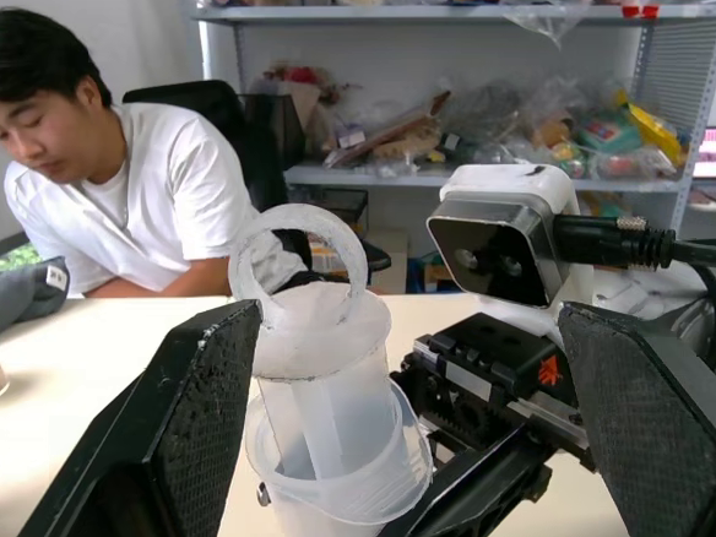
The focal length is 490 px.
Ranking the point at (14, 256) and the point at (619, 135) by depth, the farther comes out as the point at (619, 135).
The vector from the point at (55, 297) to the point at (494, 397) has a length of 0.636 meters.
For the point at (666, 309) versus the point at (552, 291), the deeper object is the point at (666, 309).
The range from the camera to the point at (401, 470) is 0.131 meters.
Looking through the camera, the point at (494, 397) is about 0.162 meters away.
